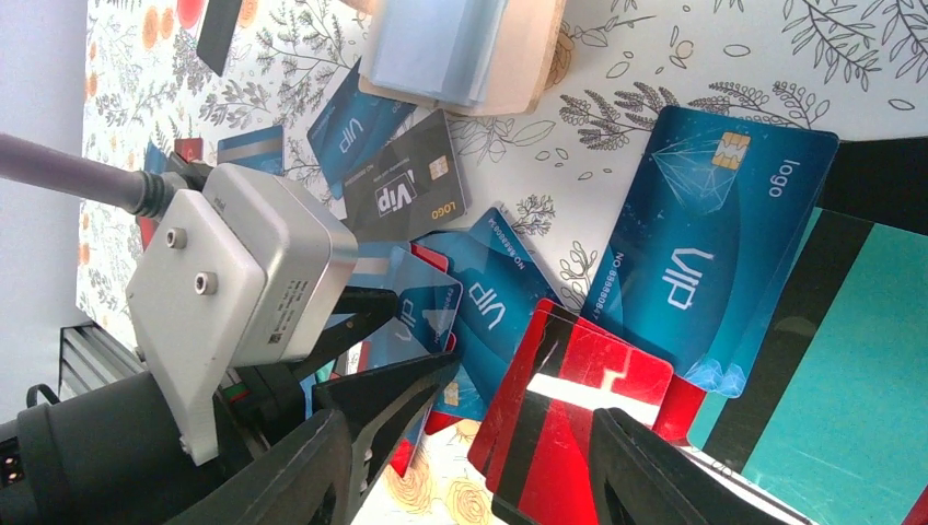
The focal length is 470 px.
lateral delta fingertips to the blue chip card near (491,265)
=> right by 0.6 cm
lateral delta fingertips to the beige card holder near (523,32)
=> right by 1.6 cm
lateral delta fingertips to the blue VIP card near (729,177)
=> right by 8.1 cm
